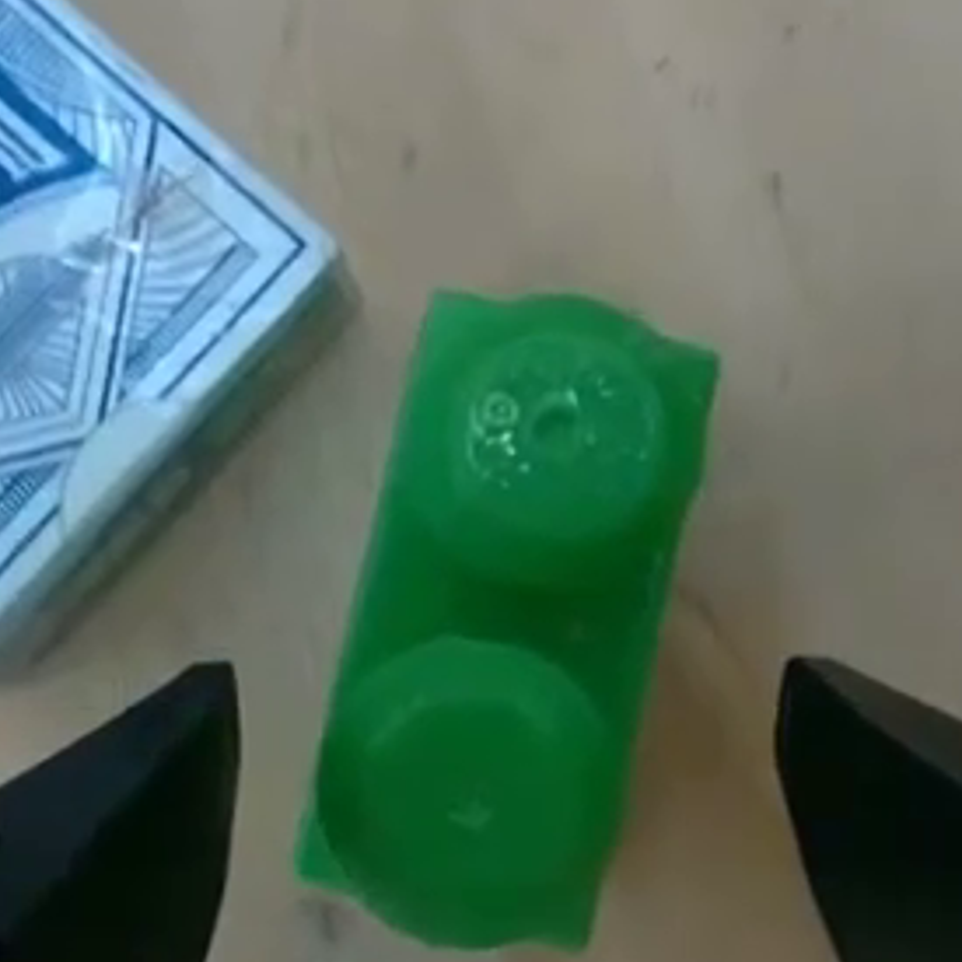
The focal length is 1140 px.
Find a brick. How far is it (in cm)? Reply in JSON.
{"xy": [508, 669], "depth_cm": 9.2}
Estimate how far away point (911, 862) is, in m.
0.083
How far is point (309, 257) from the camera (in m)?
0.117
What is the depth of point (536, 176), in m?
0.135
